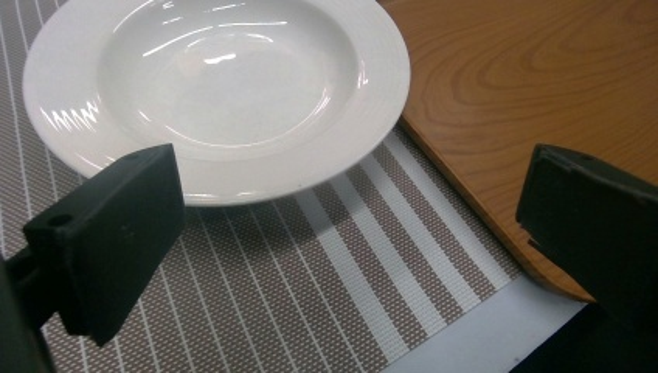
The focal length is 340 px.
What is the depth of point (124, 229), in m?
0.065
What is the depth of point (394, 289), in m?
0.166
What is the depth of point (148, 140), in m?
0.183
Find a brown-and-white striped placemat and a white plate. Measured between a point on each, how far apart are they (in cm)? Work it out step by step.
Brown-and-white striped placemat: at (308, 283), depth ≈ 16.4 cm
White plate: at (261, 81), depth ≈ 22.3 cm
Offset in the image plane ≈ 12.2 cm
Depth offset = 22.3 - 16.4 = 5.9 cm
Distance = sqrt(offset in the image plane^2 + depth offset^2) = sqrt(12.2^2 + 5.9^2) = 13.6 cm
